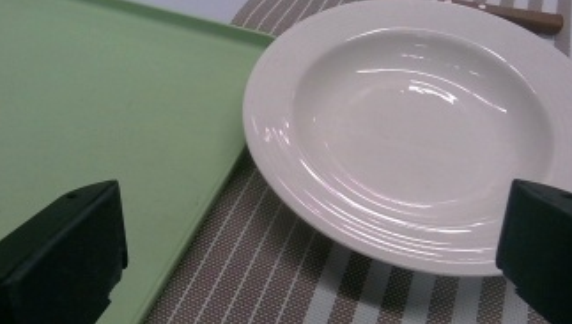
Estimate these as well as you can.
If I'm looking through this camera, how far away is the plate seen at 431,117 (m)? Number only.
0.261
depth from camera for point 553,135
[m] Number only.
0.231
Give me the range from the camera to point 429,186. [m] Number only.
0.232
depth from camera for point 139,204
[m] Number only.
0.232
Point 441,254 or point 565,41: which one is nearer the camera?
point 441,254
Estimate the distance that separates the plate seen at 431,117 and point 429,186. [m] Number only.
0.055
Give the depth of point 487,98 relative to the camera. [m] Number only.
0.266
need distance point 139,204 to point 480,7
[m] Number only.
0.311
